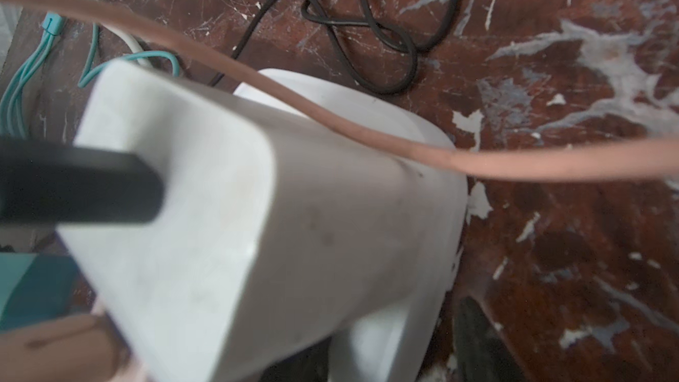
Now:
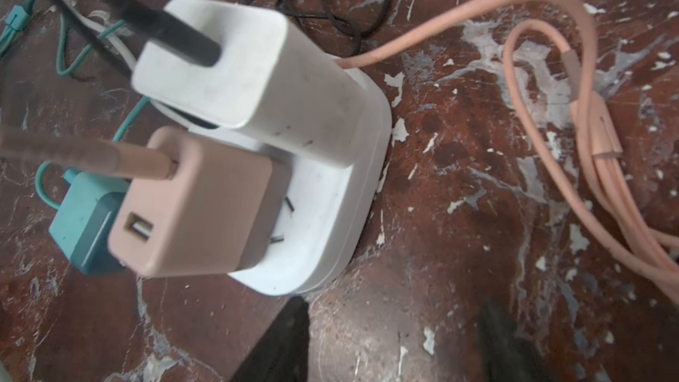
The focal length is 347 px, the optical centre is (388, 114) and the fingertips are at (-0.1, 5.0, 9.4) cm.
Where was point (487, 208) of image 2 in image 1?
[631, 354]
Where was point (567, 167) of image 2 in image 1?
out of view
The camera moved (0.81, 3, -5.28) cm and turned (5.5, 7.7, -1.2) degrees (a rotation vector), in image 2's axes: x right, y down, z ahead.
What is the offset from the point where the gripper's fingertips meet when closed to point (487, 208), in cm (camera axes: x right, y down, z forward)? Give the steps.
Match in image 1: (631, 354)
Lens distortion: small
With the camera's turn undone = (631, 354) rotated by (-5.5, -7.7, 1.2) degrees = (576, 389)
Disparity in y = 389 - 208 = 181 px
Pixels from centre = 389 - 114 = 275 px
Depth = (focal length × move down - pixels from centre × move ahead) / disparity = (347 × 3 - 275 × (-5.28)) / 181 = (1041 - (-1452)) / 181 = 2493 / 181 = 13.8 cm
Right of the camera ≈ 3.9 cm
Down from the camera ≈ 3.5 cm
From the fingertips = (right, down, depth) - fingertips = (3.9, 3.5, 13.8) - (-0.1, 5.0, 9.4) = (4.0, -1.5, 4.4) cm
Between the fingers? no
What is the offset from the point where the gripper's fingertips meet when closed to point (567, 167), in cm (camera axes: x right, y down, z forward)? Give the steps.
Match in image 1: out of view, so can't triangulate
Depth by eye ≈ 13.4 cm
Right of the camera = (x - centre x) × depth / focal length = (567 - 388) × 13.4 / 347 = 6.9 cm
Down from the camera = (y - centre y) × depth / focal length = (167 - 114) × 13.4 / 347 = 2.0 cm
From the fingertips = (right, down, depth) - fingertips = (6.9, 2.0, 13.4) - (-0.1, 5.0, 9.4) = (7.0, -3.0, 4.0) cm
Between the fingers? no
